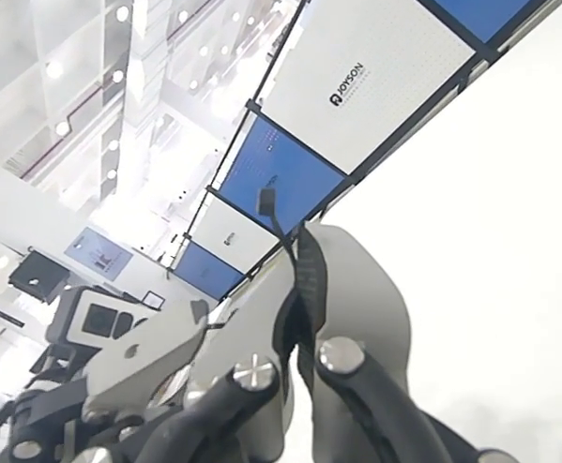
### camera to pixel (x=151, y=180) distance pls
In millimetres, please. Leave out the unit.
8708

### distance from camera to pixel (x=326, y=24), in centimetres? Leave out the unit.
258.3

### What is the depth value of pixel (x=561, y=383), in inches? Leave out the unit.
6.7

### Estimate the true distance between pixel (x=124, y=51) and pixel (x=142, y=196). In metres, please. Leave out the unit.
2.784

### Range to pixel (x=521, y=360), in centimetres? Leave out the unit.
19.7

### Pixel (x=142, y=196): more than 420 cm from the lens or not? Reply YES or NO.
YES

